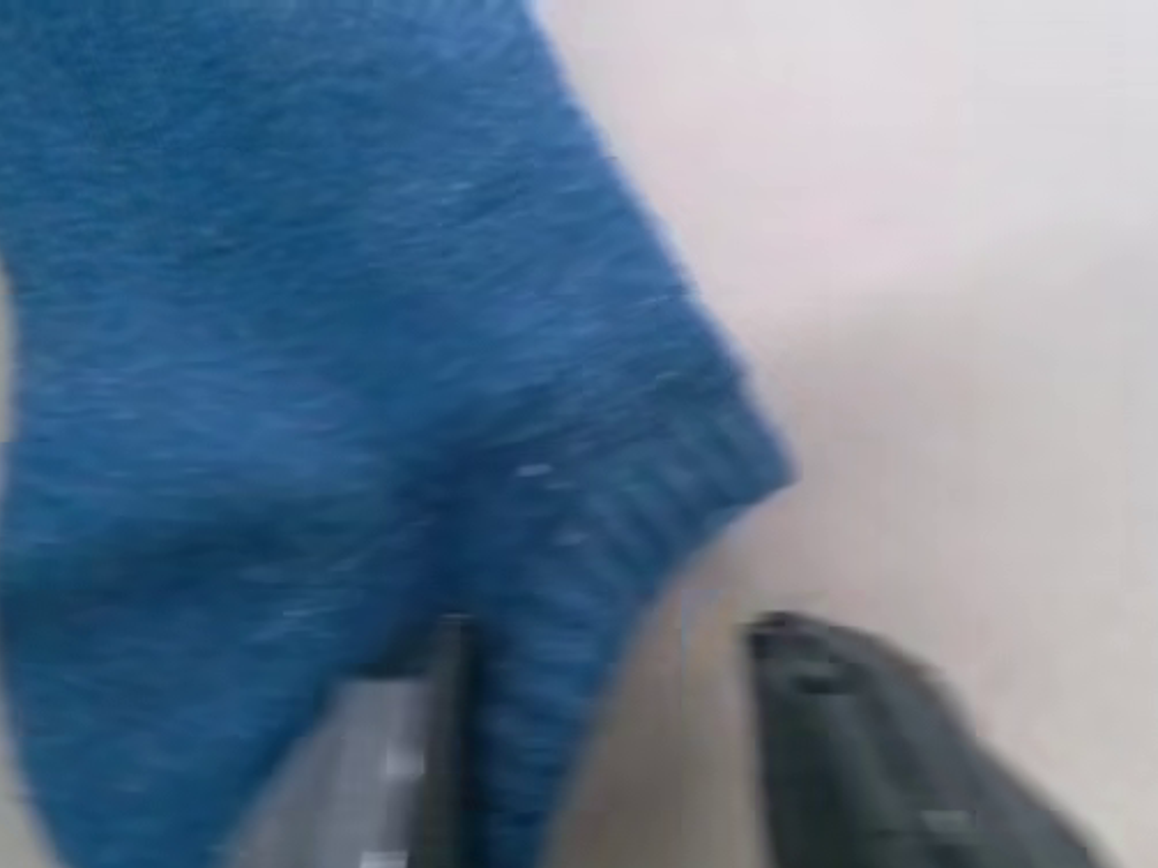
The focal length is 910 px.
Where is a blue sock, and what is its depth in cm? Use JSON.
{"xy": [374, 367], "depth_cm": 10.2}
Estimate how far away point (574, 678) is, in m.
0.090
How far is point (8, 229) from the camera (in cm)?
10.8
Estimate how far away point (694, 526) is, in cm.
9.9
